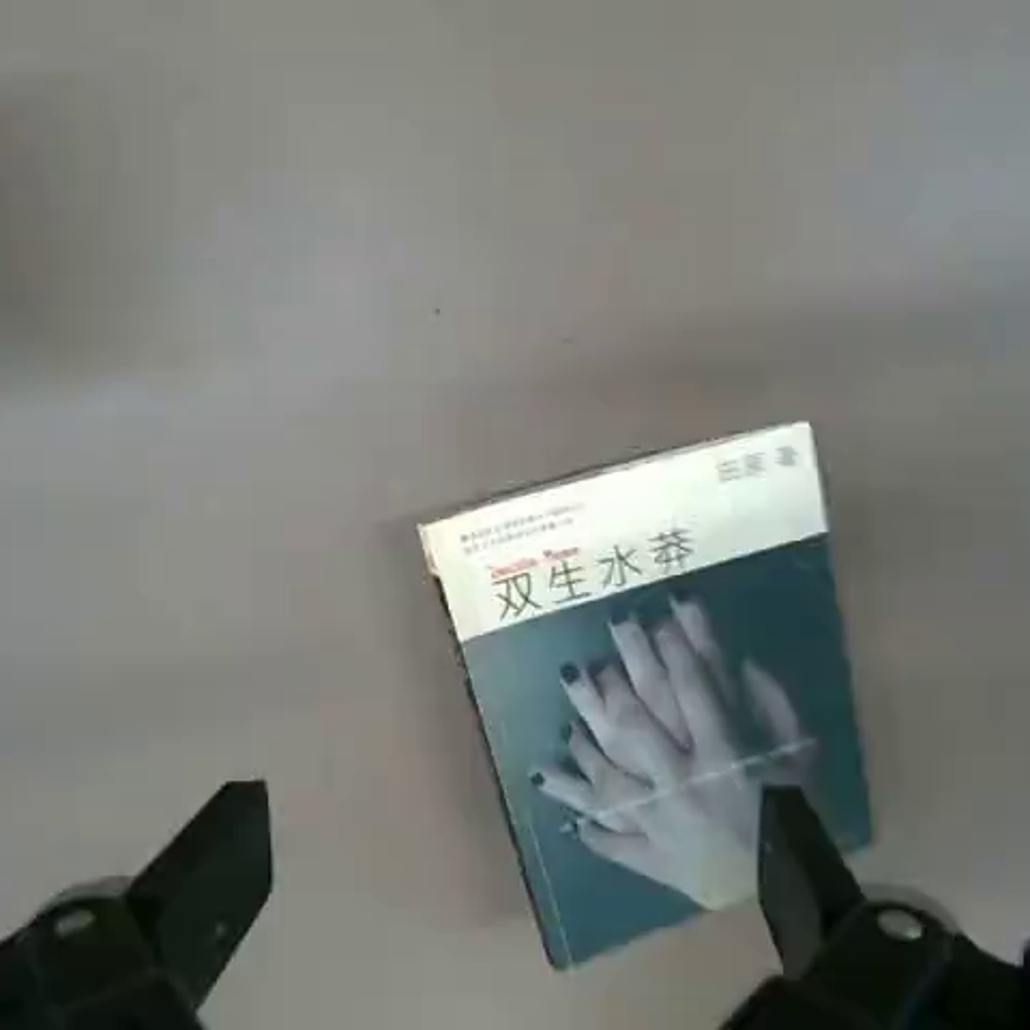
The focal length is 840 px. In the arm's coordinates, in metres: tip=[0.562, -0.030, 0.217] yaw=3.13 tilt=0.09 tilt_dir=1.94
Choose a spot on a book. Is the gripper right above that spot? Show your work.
Book: pixel (642, 612)
Spot straight below the gripper: (536, 557)
Gap right in the picture ≈ 0.044 m
Gap up in the picture ≈ -0.026 m
Picture right, in the arm's axes = (cos(yaw), sin(yaw)) = (cos(3.13), sin(3.13)) = (-1.000, 0.012)
Picture up, in the arm's axes = (-sin(yaw), cos(yaw)) = (-0.012, -1.000)
Move = gap right · picture right + gap up · picture up = 0.044 · (-1.000, 0.012) + (-0.026) · (-0.012, -1.000) = (-0.044, 0.027) m
Target = tip + move = (0.562, -0.030) + (-0.044, 0.027) = (0.518, -0.003) m
Distance to move = √((-0.044)² + 0.027²) = 0.052 m
Lined up (within 0.02 m)? 0.052 ≥ 0.02, so no
